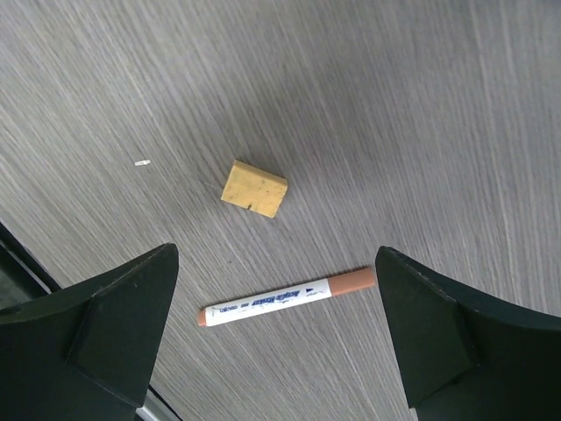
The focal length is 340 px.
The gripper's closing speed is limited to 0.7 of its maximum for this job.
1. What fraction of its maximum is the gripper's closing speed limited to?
The closing speed is limited to 0.7 of its maximum.
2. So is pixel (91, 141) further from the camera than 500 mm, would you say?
no
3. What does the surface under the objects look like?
It is grey with a streaky, wood-grain-like texture.
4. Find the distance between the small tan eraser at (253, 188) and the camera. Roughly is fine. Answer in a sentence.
The z-distance from the camera to the small tan eraser at (253, 188) is 189 mm.
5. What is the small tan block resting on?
The small tan block is resting on the grey surface.
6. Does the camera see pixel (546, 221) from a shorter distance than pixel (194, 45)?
no
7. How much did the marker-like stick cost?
The photo can't show its price.
